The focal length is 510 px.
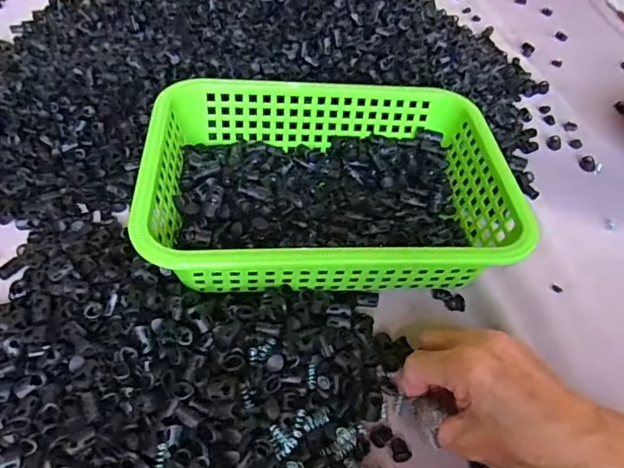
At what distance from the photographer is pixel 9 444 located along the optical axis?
0.33 meters

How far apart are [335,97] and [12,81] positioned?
0.37 metres

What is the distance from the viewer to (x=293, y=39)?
57.1 cm

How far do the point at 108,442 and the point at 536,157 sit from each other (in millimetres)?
537

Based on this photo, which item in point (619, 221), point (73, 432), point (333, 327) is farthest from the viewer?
point (619, 221)

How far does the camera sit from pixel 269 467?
0.32 m

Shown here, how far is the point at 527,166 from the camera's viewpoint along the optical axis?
1.942 ft

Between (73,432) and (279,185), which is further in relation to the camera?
(279,185)

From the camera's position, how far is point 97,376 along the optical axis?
341 mm

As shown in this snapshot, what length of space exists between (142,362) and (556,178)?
0.48m

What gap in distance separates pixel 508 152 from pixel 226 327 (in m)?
0.41

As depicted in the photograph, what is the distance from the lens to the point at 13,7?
839 millimetres

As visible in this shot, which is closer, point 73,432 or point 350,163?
point 73,432

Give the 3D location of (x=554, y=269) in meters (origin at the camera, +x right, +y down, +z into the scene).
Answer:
(0.228, 0.033, 0.480)

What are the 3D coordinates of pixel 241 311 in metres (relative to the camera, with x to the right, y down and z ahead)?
(-0.049, 0.054, 0.359)

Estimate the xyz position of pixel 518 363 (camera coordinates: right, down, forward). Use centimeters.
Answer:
(12.3, 7.7, 30.5)

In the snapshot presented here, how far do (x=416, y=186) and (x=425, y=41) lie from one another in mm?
208

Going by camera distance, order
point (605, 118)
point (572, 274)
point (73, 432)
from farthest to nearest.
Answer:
1. point (605, 118)
2. point (572, 274)
3. point (73, 432)

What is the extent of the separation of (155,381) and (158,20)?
18.70 inches

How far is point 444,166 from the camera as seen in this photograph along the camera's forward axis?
19.92 inches

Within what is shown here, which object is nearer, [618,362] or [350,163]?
[618,362]

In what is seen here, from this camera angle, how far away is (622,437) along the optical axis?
277mm

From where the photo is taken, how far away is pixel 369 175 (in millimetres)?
503
